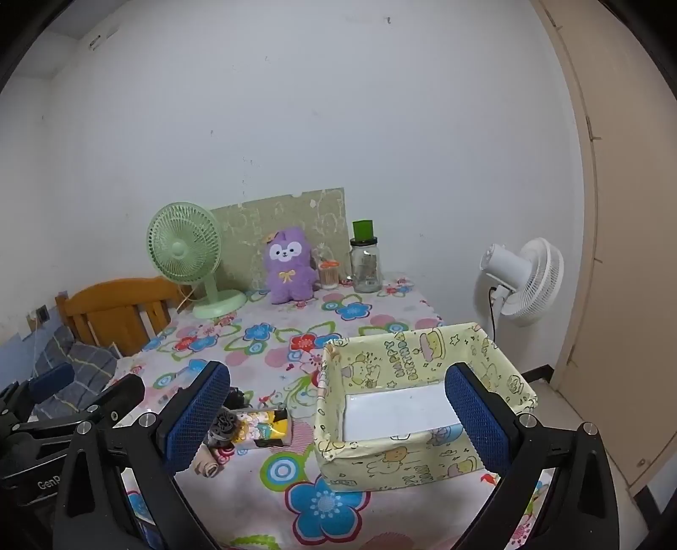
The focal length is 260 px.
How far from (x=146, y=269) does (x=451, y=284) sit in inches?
43.18

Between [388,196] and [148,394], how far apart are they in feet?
2.573

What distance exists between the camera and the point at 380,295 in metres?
0.656

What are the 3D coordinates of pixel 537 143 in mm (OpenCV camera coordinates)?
(759, -555, 646)

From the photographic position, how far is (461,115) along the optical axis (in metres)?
0.635

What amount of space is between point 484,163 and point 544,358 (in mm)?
1040

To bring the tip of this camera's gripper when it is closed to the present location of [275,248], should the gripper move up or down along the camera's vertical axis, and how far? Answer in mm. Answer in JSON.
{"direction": "up", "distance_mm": 154}

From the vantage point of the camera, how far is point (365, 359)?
30.8cm

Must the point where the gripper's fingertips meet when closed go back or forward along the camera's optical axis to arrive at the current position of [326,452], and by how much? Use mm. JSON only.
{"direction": "forward", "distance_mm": 34}

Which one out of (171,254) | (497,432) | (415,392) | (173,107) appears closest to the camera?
(497,432)

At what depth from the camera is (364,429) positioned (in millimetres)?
274

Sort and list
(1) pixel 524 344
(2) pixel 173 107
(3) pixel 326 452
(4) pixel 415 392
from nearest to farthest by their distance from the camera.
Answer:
(3) pixel 326 452
(4) pixel 415 392
(2) pixel 173 107
(1) pixel 524 344

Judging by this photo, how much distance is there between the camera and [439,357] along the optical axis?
0.999ft

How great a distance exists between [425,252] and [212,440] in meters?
0.759

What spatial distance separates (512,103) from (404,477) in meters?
1.112

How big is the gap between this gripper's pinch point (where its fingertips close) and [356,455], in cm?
9.1

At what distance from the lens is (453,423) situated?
10.15 inches

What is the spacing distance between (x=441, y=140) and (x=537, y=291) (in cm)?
53.2

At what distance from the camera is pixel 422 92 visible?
0.613 m

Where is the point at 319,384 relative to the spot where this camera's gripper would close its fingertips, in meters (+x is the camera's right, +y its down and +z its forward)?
(-0.017, 0.052, 0.105)

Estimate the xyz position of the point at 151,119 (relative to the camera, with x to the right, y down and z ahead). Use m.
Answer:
(-0.647, -0.597, 0.591)

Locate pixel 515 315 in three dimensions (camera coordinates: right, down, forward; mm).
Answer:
(526, 74, 636)

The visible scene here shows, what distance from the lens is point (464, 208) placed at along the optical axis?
29.39 inches

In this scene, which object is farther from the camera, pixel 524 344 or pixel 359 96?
pixel 524 344

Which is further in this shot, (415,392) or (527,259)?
(527,259)

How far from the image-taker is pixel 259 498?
0.653 feet

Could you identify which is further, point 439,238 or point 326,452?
point 439,238
